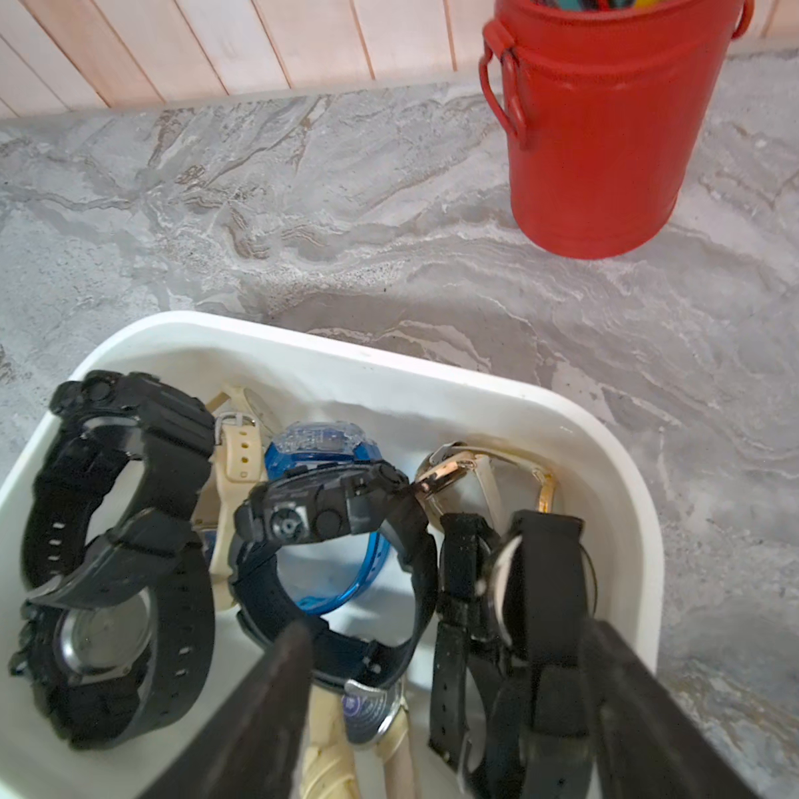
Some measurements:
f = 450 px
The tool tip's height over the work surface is 104 mm.
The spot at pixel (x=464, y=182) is 0 mm above the work surface.
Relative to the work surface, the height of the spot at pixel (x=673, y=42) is 102 mm.
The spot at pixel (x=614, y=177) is 51 mm above the work surface.
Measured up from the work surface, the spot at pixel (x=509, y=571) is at 51 mm.
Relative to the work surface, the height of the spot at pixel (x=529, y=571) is 54 mm.
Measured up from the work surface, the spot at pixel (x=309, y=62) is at 0 mm.
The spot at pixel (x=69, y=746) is 49 mm above the work surface.
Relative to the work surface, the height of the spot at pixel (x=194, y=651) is 50 mm.
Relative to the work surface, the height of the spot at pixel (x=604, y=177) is 51 mm.
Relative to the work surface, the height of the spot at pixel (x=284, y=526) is 74 mm.
